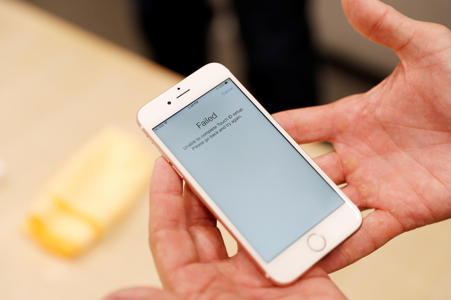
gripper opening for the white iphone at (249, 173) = 61 millimeters.
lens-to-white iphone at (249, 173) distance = 287 millimeters.
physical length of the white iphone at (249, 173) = 130 millimeters.
